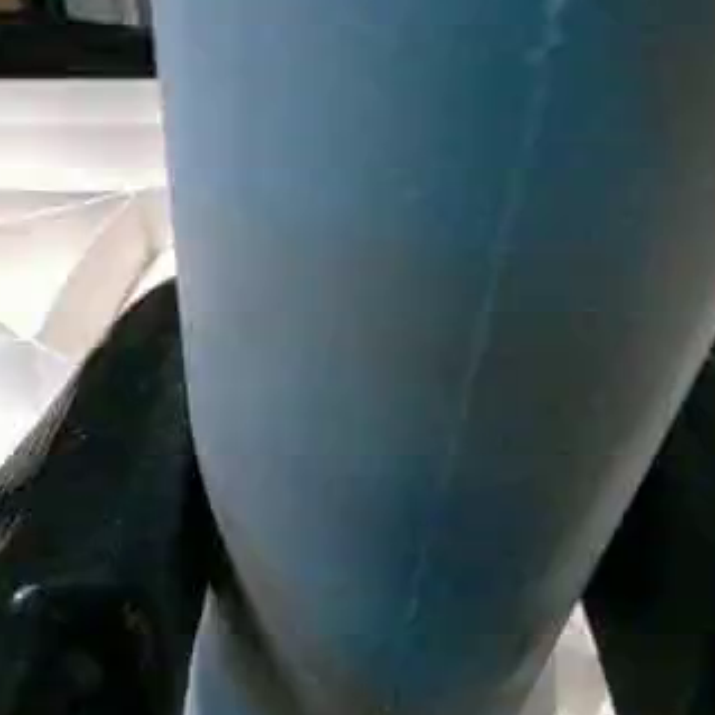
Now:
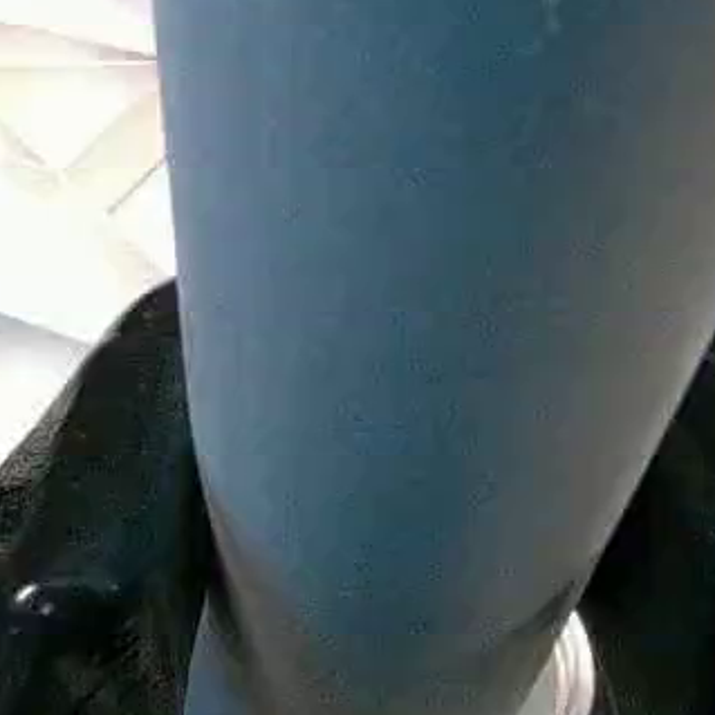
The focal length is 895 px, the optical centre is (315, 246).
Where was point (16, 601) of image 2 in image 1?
on the gripper
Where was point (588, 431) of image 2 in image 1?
on the gripper
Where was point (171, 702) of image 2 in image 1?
on the gripper
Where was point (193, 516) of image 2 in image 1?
on the gripper
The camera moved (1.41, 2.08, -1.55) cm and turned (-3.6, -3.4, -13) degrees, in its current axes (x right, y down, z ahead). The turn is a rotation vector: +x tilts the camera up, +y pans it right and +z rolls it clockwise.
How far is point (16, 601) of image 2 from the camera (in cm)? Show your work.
In image 1: it moves with the camera, so can't triangulate
Depth ≈ 6.1 cm
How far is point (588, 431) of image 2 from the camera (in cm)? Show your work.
In image 1: it moves with the camera, so can't triangulate
Depth ≈ 6.1 cm
